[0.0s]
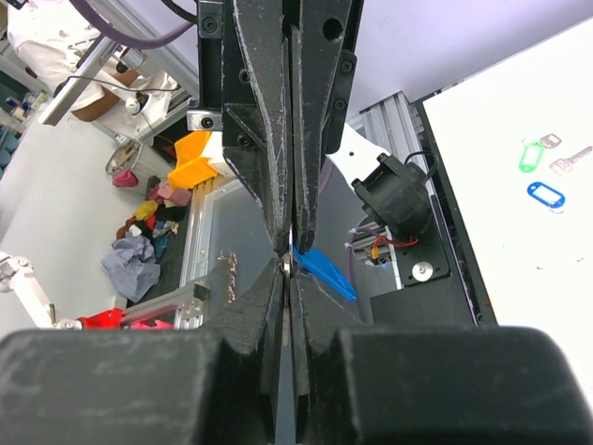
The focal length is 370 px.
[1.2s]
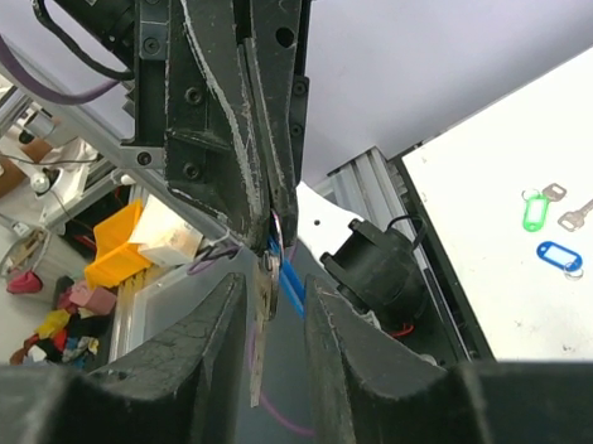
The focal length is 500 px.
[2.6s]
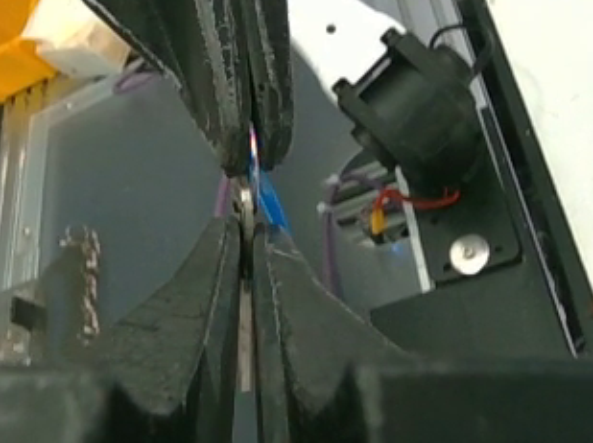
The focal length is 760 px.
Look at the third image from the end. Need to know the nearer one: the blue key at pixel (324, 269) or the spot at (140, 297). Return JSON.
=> {"value": "blue key at pixel (324, 269)"}
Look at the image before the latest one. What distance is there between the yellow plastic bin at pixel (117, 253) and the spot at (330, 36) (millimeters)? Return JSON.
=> {"value_mm": 570}
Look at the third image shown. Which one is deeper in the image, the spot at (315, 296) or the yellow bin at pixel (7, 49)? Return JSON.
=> {"value": "yellow bin at pixel (7, 49)"}
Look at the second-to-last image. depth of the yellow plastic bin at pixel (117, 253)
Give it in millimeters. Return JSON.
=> {"value_mm": 945}
